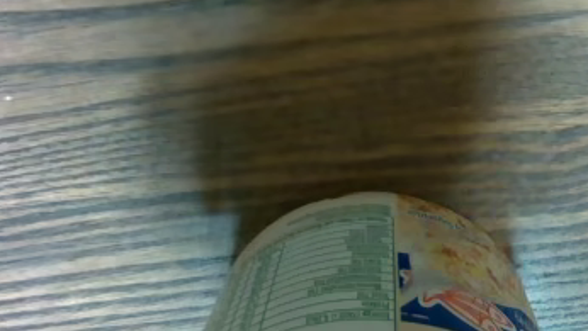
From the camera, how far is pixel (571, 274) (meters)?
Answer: About 0.115 meters from the camera.
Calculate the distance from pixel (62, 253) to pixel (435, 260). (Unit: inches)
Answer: Somewhere around 3.4 inches.
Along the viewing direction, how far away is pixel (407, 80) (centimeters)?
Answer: Looks like 10.2 centimeters.
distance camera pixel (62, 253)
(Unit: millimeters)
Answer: Depth: 130 millimeters.
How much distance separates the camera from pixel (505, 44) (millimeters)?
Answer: That's 97 millimeters.
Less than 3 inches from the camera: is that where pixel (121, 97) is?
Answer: no
